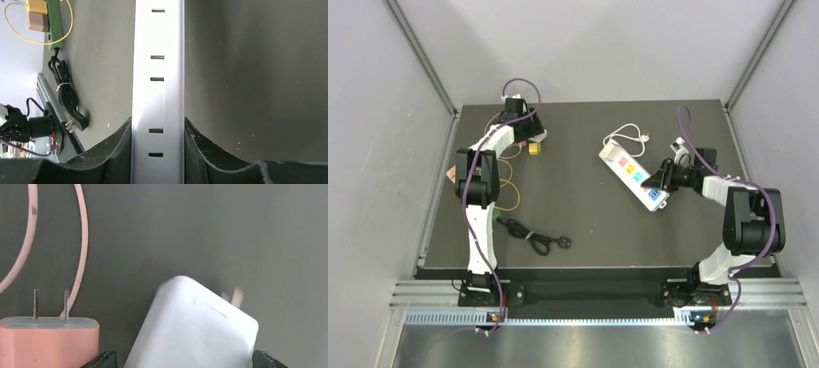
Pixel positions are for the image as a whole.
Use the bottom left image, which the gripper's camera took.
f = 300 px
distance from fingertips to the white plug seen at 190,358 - 1.7 centimetres.
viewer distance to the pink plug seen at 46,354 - 12.3 centimetres.
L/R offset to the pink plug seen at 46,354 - Left by 5.6 centimetres.
